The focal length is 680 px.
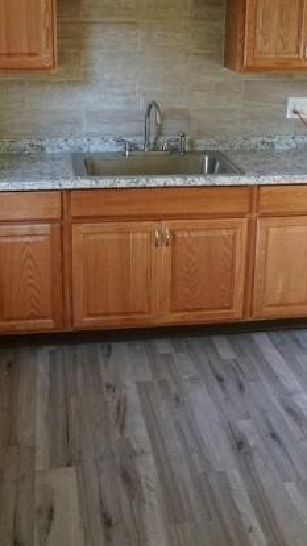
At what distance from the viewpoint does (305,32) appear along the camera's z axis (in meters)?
3.12

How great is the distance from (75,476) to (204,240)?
1228mm

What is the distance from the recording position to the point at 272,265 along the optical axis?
10.8 ft

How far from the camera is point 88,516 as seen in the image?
7.64 feet

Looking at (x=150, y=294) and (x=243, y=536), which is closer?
(x=243, y=536)

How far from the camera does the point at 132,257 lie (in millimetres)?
3171

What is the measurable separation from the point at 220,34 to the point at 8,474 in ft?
7.52

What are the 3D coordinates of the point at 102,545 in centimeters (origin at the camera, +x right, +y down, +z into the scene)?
(-16, 83, 222)

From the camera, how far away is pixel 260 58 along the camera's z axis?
314 centimetres

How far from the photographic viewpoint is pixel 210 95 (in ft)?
11.5

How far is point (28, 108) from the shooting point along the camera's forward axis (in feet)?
11.0

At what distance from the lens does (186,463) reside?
8.41ft

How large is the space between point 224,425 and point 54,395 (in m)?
0.73

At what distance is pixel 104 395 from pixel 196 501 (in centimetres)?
72

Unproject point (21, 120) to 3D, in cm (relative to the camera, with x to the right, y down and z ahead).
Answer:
(-67, -77, 338)

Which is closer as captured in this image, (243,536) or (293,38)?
(243,536)

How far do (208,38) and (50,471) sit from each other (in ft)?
7.21

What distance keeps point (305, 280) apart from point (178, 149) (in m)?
0.93

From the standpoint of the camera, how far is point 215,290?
130 inches

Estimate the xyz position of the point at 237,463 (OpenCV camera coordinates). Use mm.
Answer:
(306, 683, 2567)

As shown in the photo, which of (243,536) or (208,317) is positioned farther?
(208,317)
